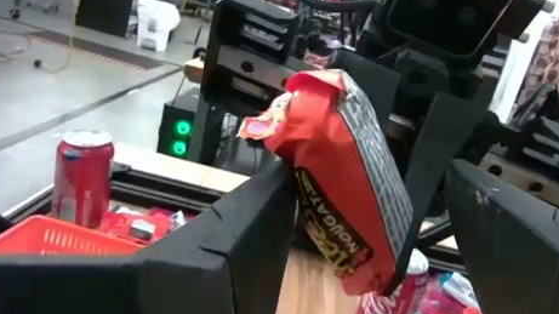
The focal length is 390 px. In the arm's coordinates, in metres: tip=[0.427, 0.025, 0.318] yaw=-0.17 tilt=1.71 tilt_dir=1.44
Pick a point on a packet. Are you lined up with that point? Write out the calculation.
Packet: pixel (317, 126)
Where the gripper would land if it went straight down: (375, 179)
Error right in the image ≈ -0.020 m
Error up in the image ≈ -0.014 m, after correcting for the viewing angle (in raw pixels, the point is above the landing spot)
Image right, in the arm's axes = (cos(yaw), sin(yaw)) = (cos(-0.17), sin(-0.17)) = (0.986, -0.169)
Image up, in the arm's axes = (-sin(yaw), cos(yaw)) = (0.169, 0.986)
Move = error right · image right + error up · image up = -0.020 · (0.986, -0.169) + (-0.014) · (0.169, 0.986) = (-0.022, -0.010) m
New position = tip + move = (0.427, 0.025) + (-0.022, -0.010) = (0.405, 0.015) m
Length of the move = √((-0.022)² + (-0.010)²) = 0.024 m
Lined up (within 0.02 m)? 0.024 ≥ 0.02, so no
